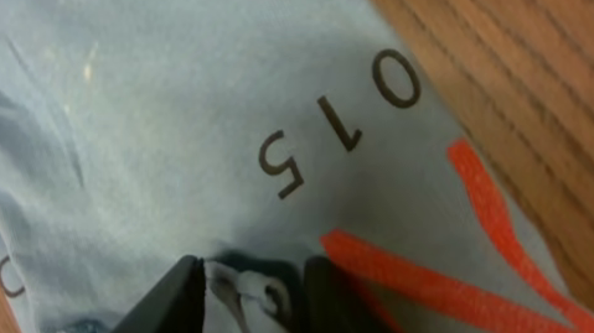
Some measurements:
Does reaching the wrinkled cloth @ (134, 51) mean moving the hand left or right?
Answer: Left
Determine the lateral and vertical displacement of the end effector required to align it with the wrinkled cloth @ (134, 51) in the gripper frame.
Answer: Left 3.2 cm, then up 4.5 cm
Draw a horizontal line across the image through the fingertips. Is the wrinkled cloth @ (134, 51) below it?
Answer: No
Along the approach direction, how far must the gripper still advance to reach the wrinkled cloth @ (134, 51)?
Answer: 3.7 cm
